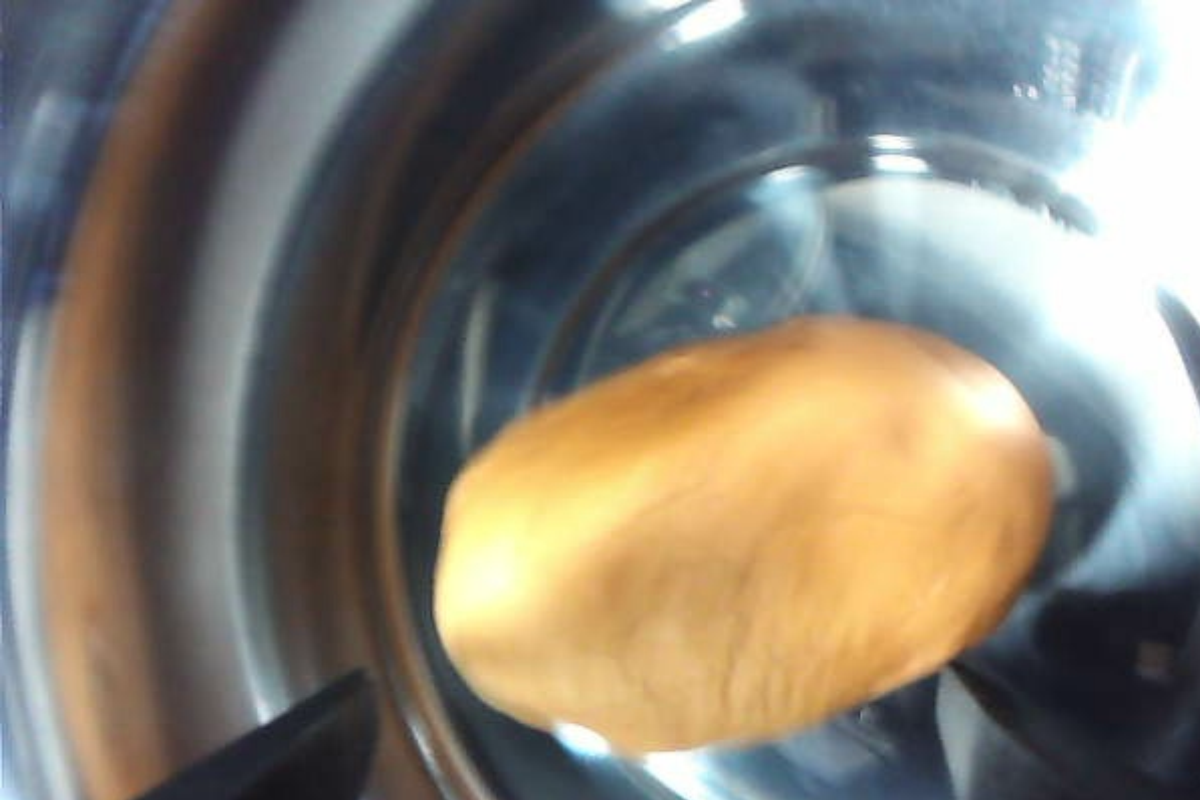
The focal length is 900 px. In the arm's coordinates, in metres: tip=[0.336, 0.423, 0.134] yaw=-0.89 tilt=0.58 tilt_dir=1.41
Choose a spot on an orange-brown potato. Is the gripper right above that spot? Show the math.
Orange-brown potato: pixel (754, 533)
Spot straight below the gripper: (666, 697)
Gap right in the image ~ 0.015 m
Gap up in the image ~ 0.023 m
Image right, in the arm's axes = (cos(yaw), sin(yaw)) = (cos(-0.89), sin(-0.89)) = (0.629, -0.777)
Image up, in the arm's axes = (-sin(yaw), cos(yaw)) = (0.777, 0.629)
Move = gap right * image right + gap up * image up = 0.015 * (0.629, -0.777) + 0.023 * (0.777, 0.629) = (0.027, 0.003) m
Goal = tip + move = (0.336, 0.423) + (0.027, 0.003) = (0.363, 0.426) m
Distance to move = sqrt(0.027**2 + 0.003**2) = 0.027 m
Lined up (within 0.02 m)? 0.027 >= 0.02, so no
